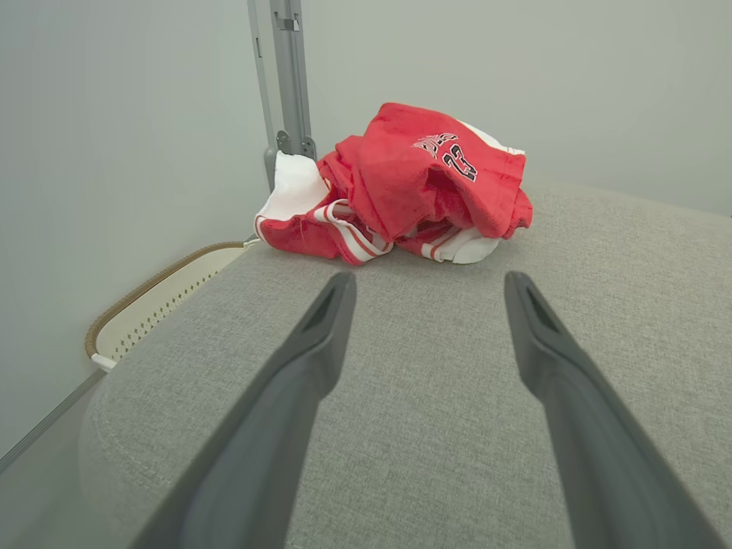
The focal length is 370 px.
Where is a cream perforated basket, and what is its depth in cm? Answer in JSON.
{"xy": [146, 306], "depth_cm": 56.2}
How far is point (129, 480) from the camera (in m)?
0.197
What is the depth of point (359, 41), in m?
0.775
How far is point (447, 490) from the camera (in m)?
0.188
